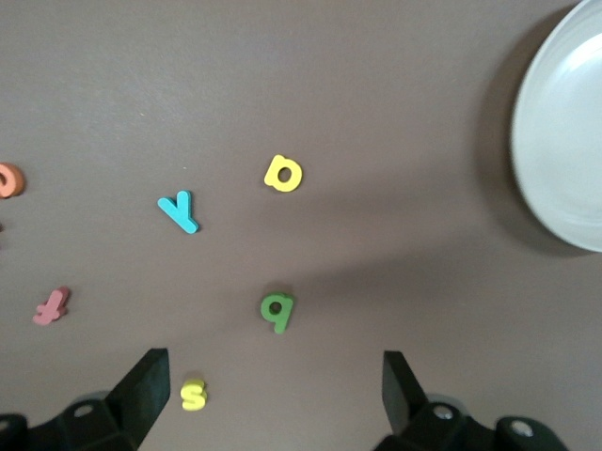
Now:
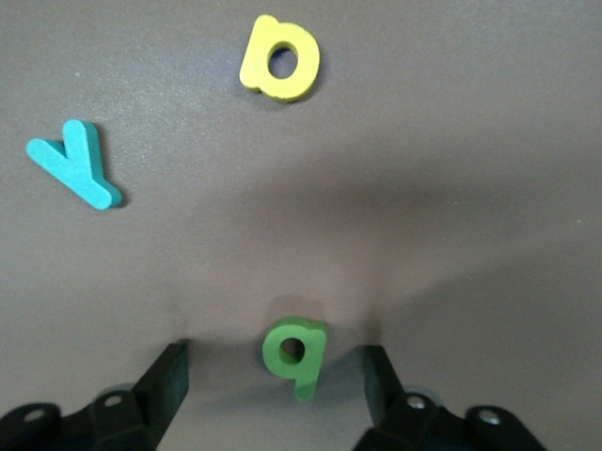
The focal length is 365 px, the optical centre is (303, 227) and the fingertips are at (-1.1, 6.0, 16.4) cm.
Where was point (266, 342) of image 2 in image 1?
[263, 302]
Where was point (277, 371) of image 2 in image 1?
[267, 318]
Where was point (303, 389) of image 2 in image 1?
[279, 327]
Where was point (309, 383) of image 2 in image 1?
[282, 325]
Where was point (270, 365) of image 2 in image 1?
[264, 314]
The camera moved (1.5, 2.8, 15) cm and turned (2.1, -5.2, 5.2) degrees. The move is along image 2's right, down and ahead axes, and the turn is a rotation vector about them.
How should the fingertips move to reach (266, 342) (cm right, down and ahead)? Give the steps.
In image 1: (263, 302)
Lens distortion: small
Without the rotation = (263, 302) rotated by (-2.1, 5.2, -5.2) degrees = (304, 317)
Disparity in x = 304 - 266 = 38 px
Pixels from centre = 304 - 303 = 1 px
Depth = (focal length * move right - pixels from centre * move ahead) / disparity = (365 * 1.5 - 1 * 15) / 38 = (547.5 - 15) / 38 = 532.5 / 38 = 14.0 cm
Right of the camera = (x - centre x) * depth / focal length = (266 - 303) * 14.0 / 365 = -1.4 cm
Down from the camera = (y - centre y) * depth / focal length = (342 - 227) * 14.0 / 365 = 4.4 cm
From the fingertips = (right, down, depth) - fingertips = (-1.4, 4.4, 14.0) - (-1.1, 6.0, 16.4) = (-0.3, -1.6, -2.4) cm
Between the fingers? no
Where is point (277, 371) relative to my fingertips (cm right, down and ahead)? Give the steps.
In image 1: (267, 318)
Lens distortion: small
Without the rotation = (267, 318) rotated by (-2.1, 5.2, -5.2) degrees = (309, 333)
Disparity in y = 333 - 371 = -38 px
Pixels from centre = 333 - 227 = 106 px
Depth = (focal length * move down - pixels from centre * move ahead) / disparity = (365 * 2.8 - 106 * 15) / (-38) = (1022 - 1590) / (-38) = -568 / (-38) = 14.9 cm
Right of the camera = (x - centre x) * depth / focal length = (277 - 303) * 14.9 / 365 = -1.1 cm
Down from the camera = (y - centre y) * depth / focal length = (371 - 227) * 14.9 / 365 = 5.9 cm
From the fingertips = (right, down, depth) - fingertips = (-1.1, 5.9, 14.9) - (-1.1, 6.0, 16.4) = (0.0, -0.1, -1.5) cm
Between the fingers? yes
